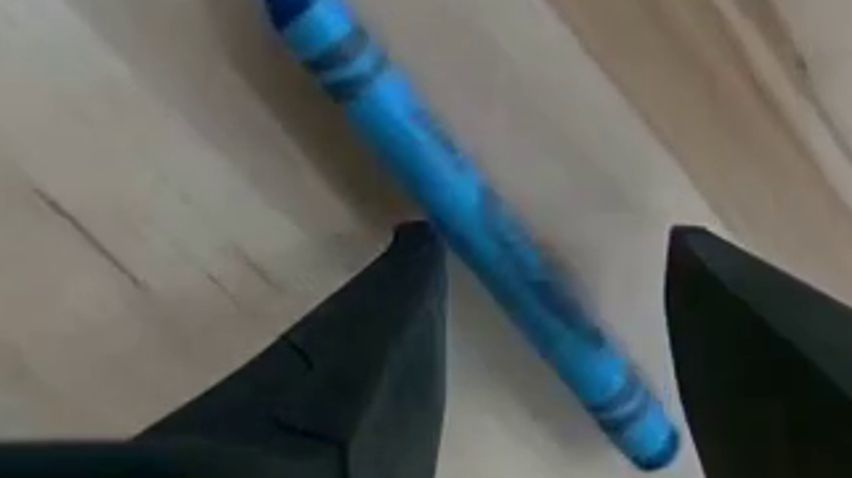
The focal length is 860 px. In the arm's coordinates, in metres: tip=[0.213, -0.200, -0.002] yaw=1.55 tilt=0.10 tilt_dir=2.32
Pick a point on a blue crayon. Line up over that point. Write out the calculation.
Blue crayon: pixel (449, 200)
Going straight down, the gripper lands at: (560, 229)
Gap right in the picture ≈ -0.015 m
Gap up in the picture ≈ 0.008 m
Picture right, in the arm's axes = (cos(yaw), sin(yaw)) = (cos(1.55), sin(1.55)) = (0.021, 1.000)
Picture up, in the arm's axes = (-sin(yaw), cos(yaw)) = (-1.000, 0.021)
Move = gap right * picture right + gap up * picture up = -0.015 * (0.021, 1.000) + 0.008 * (-1.000, 0.021) = (-0.008, -0.015) m
Goal = tip + move = (0.213, -0.200) + (-0.008, -0.015) = (0.205, -0.215) m
Length of the move = sqrt((-0.008)^2 + (-0.015)^2) = 0.017 m
Lined up before the move (within 0.02 m)? 0.017 < 0.02, so yes
